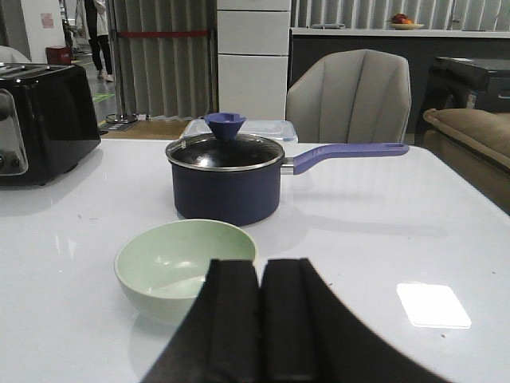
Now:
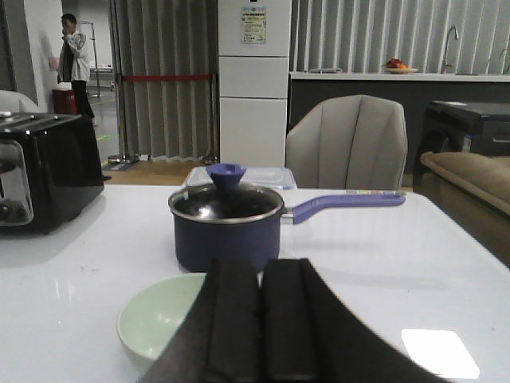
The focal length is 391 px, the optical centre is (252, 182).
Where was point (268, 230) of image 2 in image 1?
[268, 179]
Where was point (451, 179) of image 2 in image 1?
[454, 135]
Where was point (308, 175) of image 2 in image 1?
[309, 131]
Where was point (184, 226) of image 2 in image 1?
[182, 174]
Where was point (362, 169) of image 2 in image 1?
[363, 126]
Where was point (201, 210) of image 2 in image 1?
[199, 159]
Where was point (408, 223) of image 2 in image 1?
[409, 175]
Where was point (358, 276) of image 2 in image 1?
[358, 225]
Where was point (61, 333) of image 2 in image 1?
[61, 277]
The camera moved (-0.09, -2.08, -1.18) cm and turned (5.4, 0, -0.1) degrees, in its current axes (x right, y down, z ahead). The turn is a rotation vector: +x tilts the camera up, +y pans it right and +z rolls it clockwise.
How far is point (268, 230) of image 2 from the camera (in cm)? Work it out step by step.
Match in image 1: (268, 179)
Lens distortion: small
With the camera's turn undone = (268, 179) rotated by (-5.4, 0, 0.1) degrees = (268, 216)
Parallax in y = 216 - 230 = -14 px
Pixels from centre = 216 - 182 = 34 px
Depth = (focal length * move down - pixels from centre * move ahead) / parallax = (391 * (-2.08) - 34 * (-1.18)) / (-14) = (-813.28 - (-40.12)) / (-14) = -773.16 / (-14) = 55.2 cm
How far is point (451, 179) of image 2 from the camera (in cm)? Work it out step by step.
Match in image 1: (454, 135)
Lens distortion: small
With the camera's turn undone = (454, 135) rotated by (-5.4, 0, 0.1) degrees = (453, 172)
Parallax in y = 172 - 179 = -7 px, too small to triangulate
Estimated depth ≈ 151.8 cm
